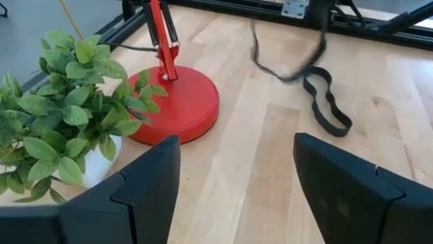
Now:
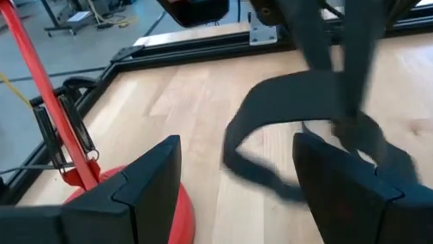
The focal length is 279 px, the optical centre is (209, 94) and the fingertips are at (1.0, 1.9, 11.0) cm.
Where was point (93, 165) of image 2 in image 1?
[173, 50]
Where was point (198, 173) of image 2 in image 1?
[225, 86]
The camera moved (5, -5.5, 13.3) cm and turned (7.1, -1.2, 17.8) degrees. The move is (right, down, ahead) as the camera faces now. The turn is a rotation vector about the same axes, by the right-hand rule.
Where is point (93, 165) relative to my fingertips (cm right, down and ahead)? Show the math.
Match in image 1: (173, 50)
Lens distortion: small
Without the rotation = (173, 50) rotated by (-7.1, 1.2, -17.8) degrees = (173, 96)
Parallax in x = 173 - 93 = 80 px
Pixels from centre = 173 - 209 = -36 px
Depth = (focal length * move right - pixels from centre * move ahead) / parallax = (279 * 5 - (-36) * 13.3) / 80 = (1395 - (-478.8)) / 80 = 1873.8 / 80 = 23.4 cm
Right of the camera ≈ -9.9 cm
Down from the camera ≈ 6.1 cm
From the fingertips = (right, down, depth) - fingertips = (-9.9, 6.1, 23.4) - (1.0, 1.9, 11.0) = (-10.9, 4.2, 12.4) cm
Between the fingers? no
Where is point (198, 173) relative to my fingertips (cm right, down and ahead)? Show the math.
Match in image 1: (225, 86)
Lens distortion: small
Without the rotation = (225, 86) rotated by (-7.1, 1.2, -17.8) degrees = (233, 115)
Parallax in y = 115 - 173 = -58 px
Pixels from centre = 115 - 94 = 21 px
Depth = (focal length * move down - pixels from centre * move ahead) / parallax = (279 * (-5.5) - 21 * 13.3) / (-58) = (-1534.5 - 279.3) / (-58) = -1813.8 / (-58) = 31.3 cm
Right of the camera ≈ -1.3 cm
Down from the camera ≈ 9.0 cm
From the fingertips = (right, down, depth) - fingertips = (-1.3, 9.0, 31.3) - (1.0, 1.9, 11.0) = (-2.3, 7.1, 20.3) cm
Between the fingers? no
